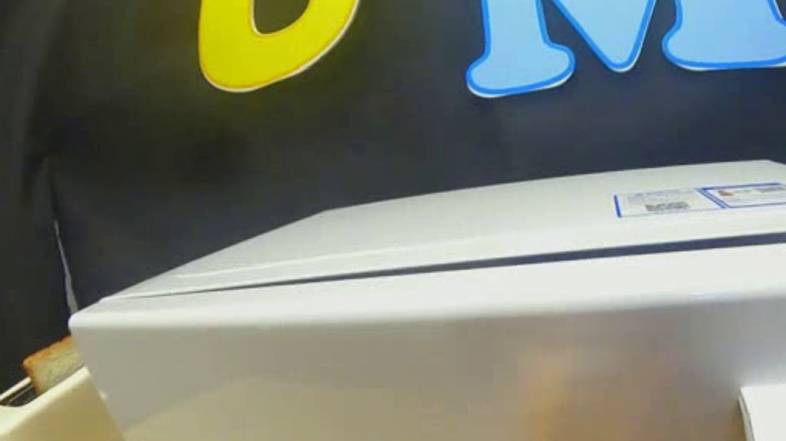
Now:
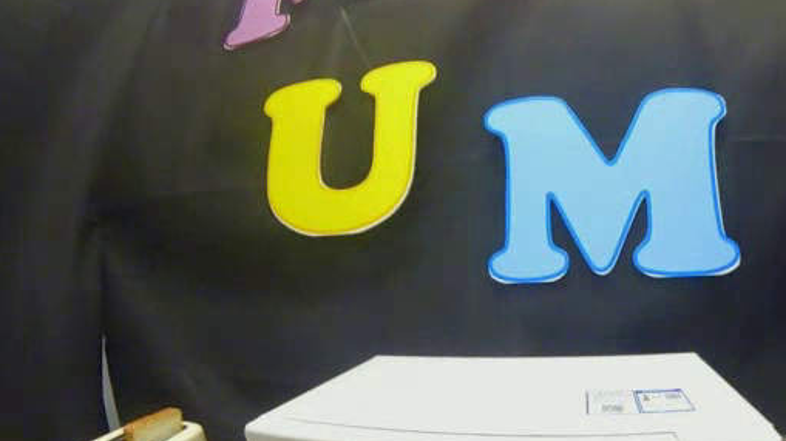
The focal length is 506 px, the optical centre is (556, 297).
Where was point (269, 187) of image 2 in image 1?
[201, 54]
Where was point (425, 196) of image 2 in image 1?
[378, 16]
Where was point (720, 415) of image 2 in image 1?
out of view
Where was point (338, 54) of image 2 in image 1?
out of view
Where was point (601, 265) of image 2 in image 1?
[620, 60]
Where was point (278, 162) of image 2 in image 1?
[209, 26]
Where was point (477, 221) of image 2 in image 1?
[448, 31]
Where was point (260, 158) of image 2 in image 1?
[191, 30]
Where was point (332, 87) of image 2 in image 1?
out of view
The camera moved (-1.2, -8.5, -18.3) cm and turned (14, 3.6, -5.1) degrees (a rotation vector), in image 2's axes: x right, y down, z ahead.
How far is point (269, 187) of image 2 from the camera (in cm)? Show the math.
In image 1: (201, 54)
Lens distortion: too large to triangulate
Depth by eye ~ 72.4 cm
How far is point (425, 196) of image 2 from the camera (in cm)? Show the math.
In image 1: (378, 16)
Lens distortion: too large to triangulate
Depth by eye ~ 70.6 cm
